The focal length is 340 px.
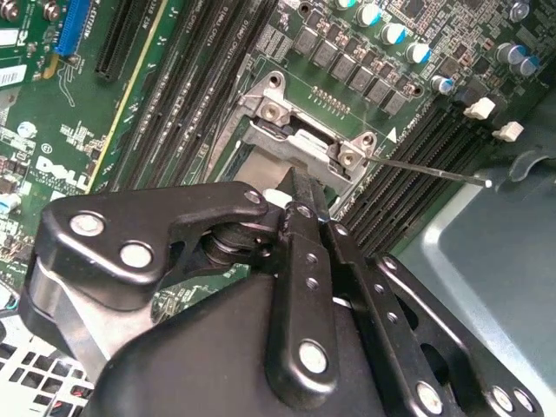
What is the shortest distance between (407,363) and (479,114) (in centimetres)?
13.3

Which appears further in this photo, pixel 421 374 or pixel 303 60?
pixel 303 60

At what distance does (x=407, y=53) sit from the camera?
159 millimetres

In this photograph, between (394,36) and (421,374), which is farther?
(394,36)

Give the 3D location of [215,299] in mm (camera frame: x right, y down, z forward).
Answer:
(-13, 20, 73)

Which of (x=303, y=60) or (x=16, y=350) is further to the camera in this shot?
(x=16, y=350)

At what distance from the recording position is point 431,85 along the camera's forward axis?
0.551 feet

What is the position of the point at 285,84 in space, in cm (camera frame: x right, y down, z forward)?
(0.4, -5.9, 16.6)

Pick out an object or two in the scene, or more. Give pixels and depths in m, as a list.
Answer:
- socket (271, 112): 0.167 m

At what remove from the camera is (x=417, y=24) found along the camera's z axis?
0.509ft

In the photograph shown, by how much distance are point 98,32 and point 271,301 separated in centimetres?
14.7

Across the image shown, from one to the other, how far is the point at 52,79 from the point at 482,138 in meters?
0.211

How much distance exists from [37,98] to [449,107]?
0.642 feet

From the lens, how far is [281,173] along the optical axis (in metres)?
0.178

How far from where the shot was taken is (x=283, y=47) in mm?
158

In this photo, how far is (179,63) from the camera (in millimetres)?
156

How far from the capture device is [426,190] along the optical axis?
0.195 metres

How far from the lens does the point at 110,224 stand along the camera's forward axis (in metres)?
0.071
